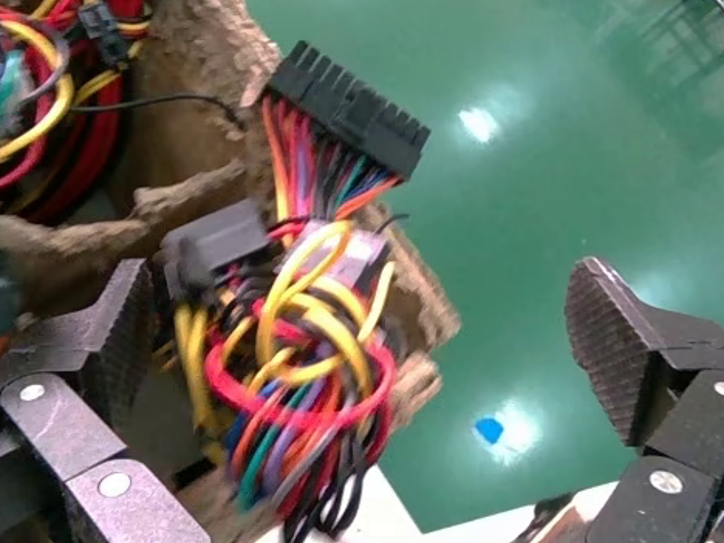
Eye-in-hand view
I want to know how far the spot at pixel column 523, row 217 is from the camera. (in m) Round it. Leave out the unit.
Answer: 1.7
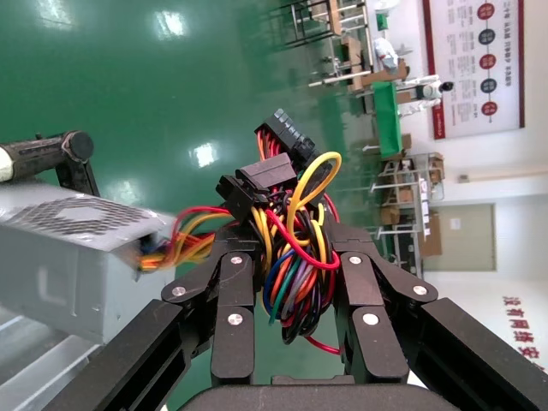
I want to know how far the spot at pixel column 184, row 181 is from the camera. (in m) Round it. Leave out the unit.
Answer: 1.8
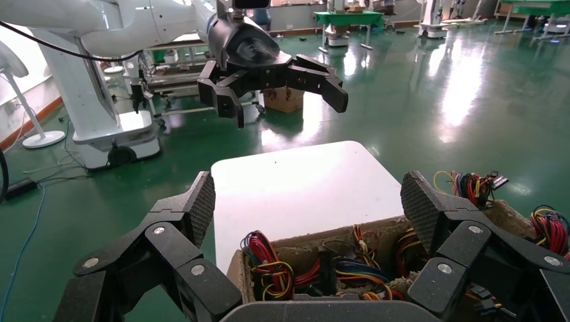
I want to know how far the spot at pixel column 84, row 164 is from the camera. (in m) Round it. Leave out the unit.
Answer: 2.1
